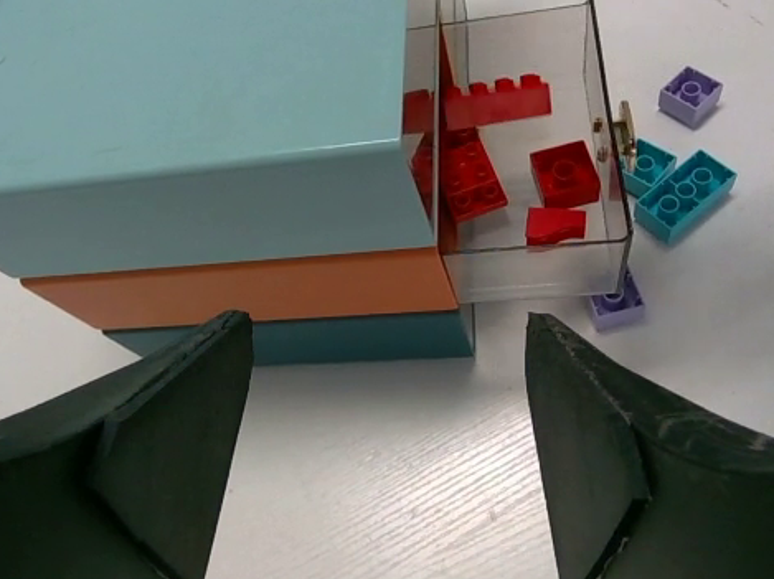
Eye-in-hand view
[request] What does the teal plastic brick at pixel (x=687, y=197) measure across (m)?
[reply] 0.037 metres
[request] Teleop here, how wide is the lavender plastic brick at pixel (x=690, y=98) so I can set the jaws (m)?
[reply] 0.038 metres
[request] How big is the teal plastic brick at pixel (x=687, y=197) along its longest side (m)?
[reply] 0.071 metres
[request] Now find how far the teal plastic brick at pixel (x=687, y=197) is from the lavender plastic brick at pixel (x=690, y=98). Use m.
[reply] 0.088 metres
